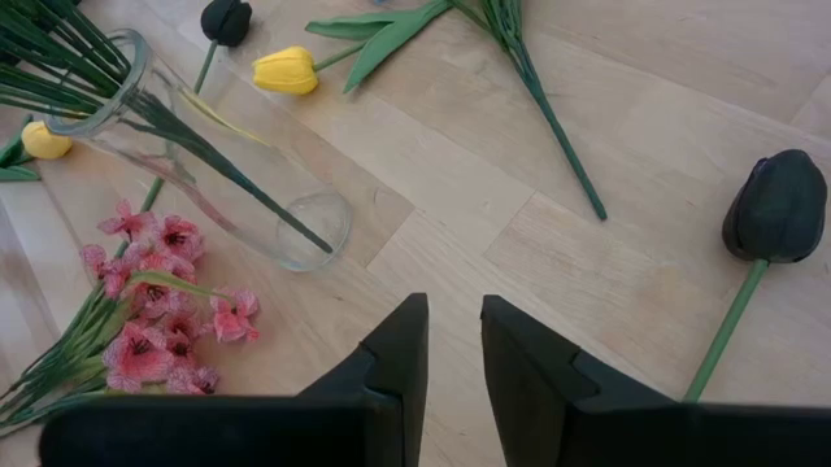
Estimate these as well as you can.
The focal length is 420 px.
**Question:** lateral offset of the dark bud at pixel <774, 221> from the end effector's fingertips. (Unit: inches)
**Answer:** right: 5.2

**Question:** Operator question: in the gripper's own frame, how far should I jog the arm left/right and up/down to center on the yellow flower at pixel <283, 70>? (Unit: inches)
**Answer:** left: 4.2; up: 2.4

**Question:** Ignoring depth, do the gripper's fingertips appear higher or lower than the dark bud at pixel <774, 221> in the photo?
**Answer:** lower

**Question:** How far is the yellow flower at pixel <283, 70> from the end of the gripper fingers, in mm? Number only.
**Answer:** 254

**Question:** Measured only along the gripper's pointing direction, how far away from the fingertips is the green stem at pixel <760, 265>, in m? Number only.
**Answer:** 0.066

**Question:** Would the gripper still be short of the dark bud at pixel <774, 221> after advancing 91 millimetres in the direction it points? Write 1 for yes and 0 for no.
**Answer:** 0

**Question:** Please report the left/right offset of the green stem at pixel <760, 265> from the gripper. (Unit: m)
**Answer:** right: 0.135

